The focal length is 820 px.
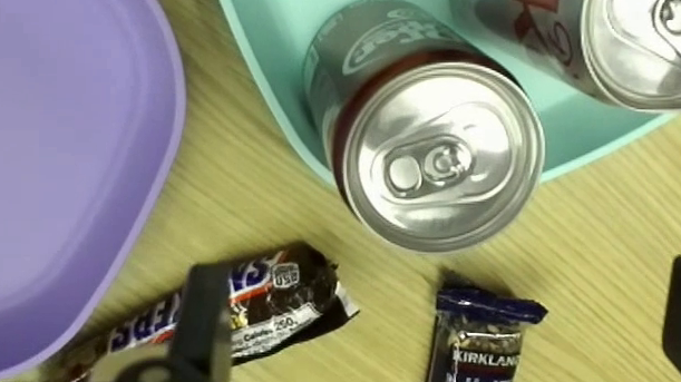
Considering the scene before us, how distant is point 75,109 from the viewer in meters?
0.299

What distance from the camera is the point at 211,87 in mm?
307

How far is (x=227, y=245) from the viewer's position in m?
0.328

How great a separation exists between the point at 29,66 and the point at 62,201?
0.053m

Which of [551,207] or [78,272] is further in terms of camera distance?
[551,207]

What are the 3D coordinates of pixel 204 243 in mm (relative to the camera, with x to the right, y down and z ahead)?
(-55, 21, 327)

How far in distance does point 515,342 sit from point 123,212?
6.72 inches

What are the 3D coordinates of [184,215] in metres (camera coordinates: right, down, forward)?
(-0.062, 0.010, 0.321)

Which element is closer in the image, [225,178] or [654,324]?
[225,178]

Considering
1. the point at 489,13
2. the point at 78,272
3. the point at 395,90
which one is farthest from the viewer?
the point at 78,272

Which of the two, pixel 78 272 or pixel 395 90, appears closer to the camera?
pixel 395 90

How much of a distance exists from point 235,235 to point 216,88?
0.060 m

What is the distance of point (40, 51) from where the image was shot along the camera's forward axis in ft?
0.952

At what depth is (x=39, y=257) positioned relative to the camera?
0.315 m

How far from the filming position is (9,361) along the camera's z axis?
29.8cm

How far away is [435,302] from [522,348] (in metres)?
0.041

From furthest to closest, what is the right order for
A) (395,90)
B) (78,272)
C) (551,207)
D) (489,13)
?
(551,207) > (78,272) > (489,13) > (395,90)

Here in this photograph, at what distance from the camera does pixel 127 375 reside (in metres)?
0.114

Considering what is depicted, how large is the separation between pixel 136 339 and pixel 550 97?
0.189 meters

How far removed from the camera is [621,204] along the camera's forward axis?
350 mm

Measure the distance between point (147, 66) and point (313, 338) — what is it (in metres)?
0.135

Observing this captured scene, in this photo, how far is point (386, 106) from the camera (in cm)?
20.9

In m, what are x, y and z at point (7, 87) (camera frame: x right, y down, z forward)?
(-0.122, -0.038, 0.292)
